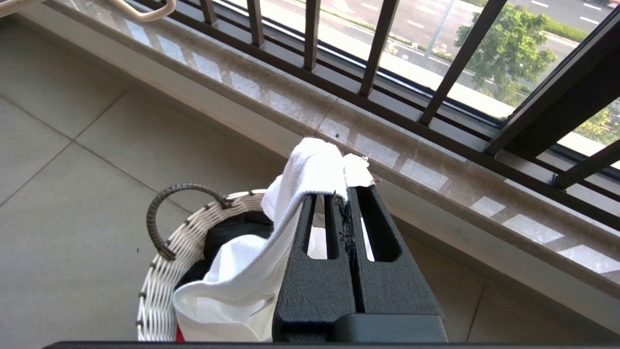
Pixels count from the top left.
Of the surface at 385,84 and the surface at 79,258, the one nearer the lens is the surface at 385,84.
In this image, the surface at 108,89 is behind the surface at 419,233 by roughly 19 cm.
Relative to the camera, the surface at 263,110 sits at a depth of 66 cm.
From the lens, the surface at 239,224 is about 55 cm away.
In camera coordinates, the surface at 363,101 has a depth of 62 cm.
The actual distance between the surface at 419,233 and the surface at 385,84 is close to 38 cm.
